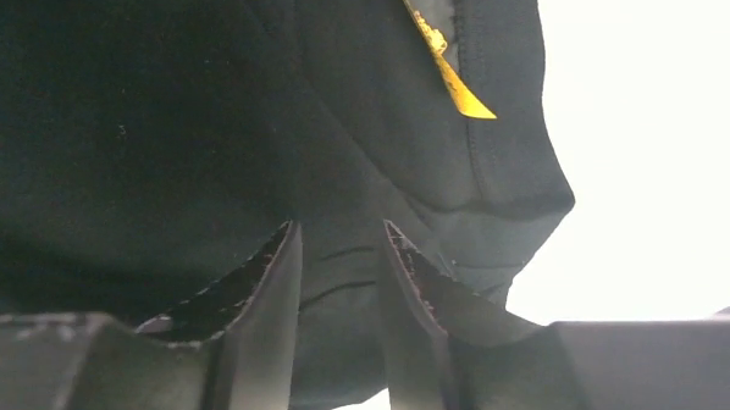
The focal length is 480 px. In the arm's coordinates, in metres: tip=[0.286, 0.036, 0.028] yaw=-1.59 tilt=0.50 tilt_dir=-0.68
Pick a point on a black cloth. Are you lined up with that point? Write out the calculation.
Black cloth: at (191, 65)
Going straight down, the gripper lands at: (323, 209)
Gap right in the image ≈ -0.036 m
Gap up in the image ≈ 0.052 m
Image right, in the arm's axes = (cos(yaw), sin(yaw)) = (cos(-1.59), sin(-1.59)) = (-0.019, -1.000)
Image up, in the arm's axes = (-sin(yaw), cos(yaw)) = (1.000, -0.019)
Move = gap right × image right + gap up × image up = -0.036 × (-0.019, -1.000) + 0.052 × (1.000, -0.019) = (0.053, 0.035) m
New position = tip + move = (0.286, 0.036) + (0.053, 0.035) = (0.339, 0.071) m
Distance to move = √(0.053² + 0.035²) = 0.064 m
Lined up (within 0.02 m)? 0.064 ≥ 0.02, so no
